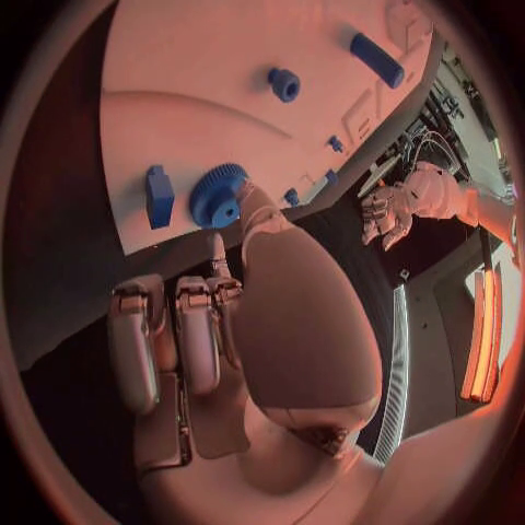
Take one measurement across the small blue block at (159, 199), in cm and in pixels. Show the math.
True size ~ 3.4 cm
Edges: (157, 165), (162, 228)
Size in the image = sqrt((162 - 157)**2 + (228 - 165)**2) = 63 px
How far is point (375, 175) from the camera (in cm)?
110.5
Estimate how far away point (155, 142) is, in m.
0.064
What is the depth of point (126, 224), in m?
0.089
